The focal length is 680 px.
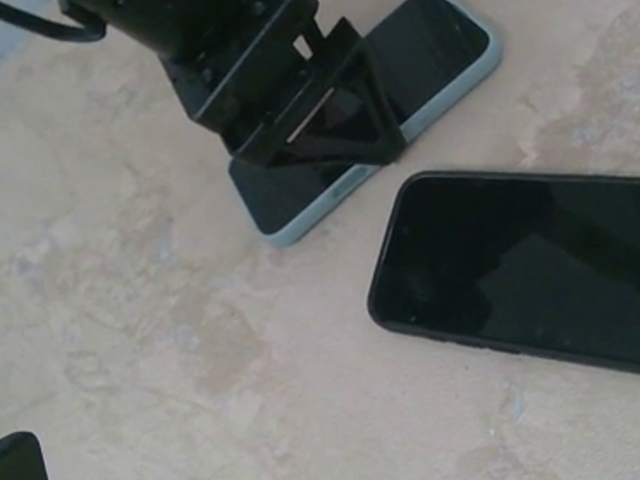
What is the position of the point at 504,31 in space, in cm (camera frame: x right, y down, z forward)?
(9.1, -10.2, 32.7)

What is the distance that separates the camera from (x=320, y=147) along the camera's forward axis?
291 mm

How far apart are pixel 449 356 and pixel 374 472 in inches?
2.16

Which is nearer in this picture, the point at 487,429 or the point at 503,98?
the point at 487,429

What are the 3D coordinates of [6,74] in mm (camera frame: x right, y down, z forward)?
(-268, -141, 600)

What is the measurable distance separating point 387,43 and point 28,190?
0.292 meters

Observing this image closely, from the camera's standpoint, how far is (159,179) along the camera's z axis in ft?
1.384

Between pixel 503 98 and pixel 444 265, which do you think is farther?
pixel 503 98

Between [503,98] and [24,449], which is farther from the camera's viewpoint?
[503,98]

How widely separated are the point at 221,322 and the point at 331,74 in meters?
0.143

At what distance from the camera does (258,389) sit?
31.5 cm

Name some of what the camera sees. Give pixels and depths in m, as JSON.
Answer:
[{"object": "black phone", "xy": [575, 272], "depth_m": 0.250}]

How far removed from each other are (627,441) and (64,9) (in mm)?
252

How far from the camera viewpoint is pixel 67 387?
1.267 feet

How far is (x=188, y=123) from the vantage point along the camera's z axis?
1.413 ft

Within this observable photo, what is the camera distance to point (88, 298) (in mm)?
410

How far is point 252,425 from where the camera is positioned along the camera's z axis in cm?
30.9

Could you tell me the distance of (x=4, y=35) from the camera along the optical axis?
0.662 m
